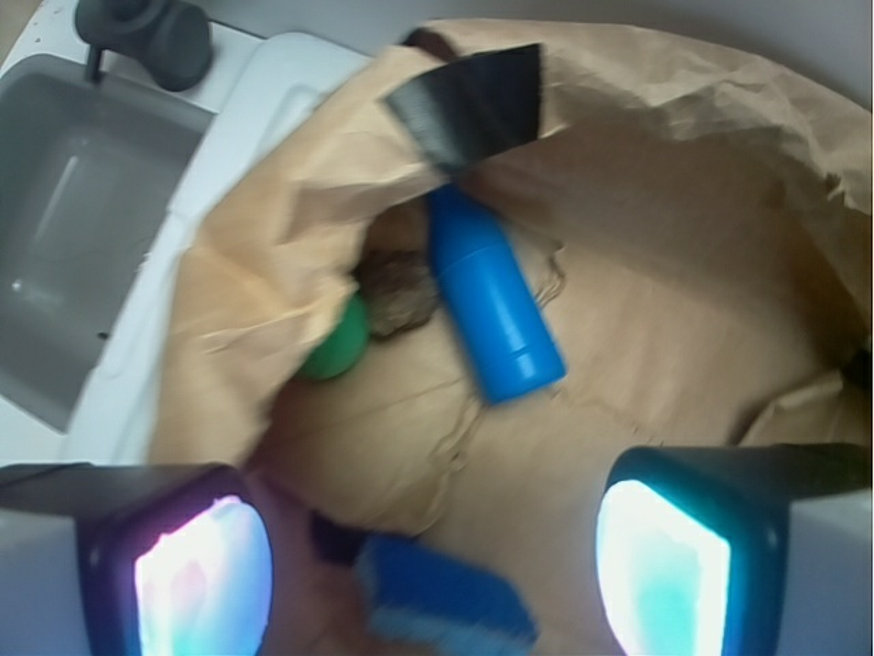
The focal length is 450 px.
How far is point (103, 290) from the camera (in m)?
0.276
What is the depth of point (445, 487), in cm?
19.1
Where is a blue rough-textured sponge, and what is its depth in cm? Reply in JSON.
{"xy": [444, 595], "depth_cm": 16.3}
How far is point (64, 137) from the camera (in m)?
0.274
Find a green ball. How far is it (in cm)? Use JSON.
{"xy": [335, 349], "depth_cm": 17.1}
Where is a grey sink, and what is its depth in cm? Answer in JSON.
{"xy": [68, 219], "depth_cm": 27.8}
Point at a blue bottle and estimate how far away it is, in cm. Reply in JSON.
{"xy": [492, 299], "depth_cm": 16.8}
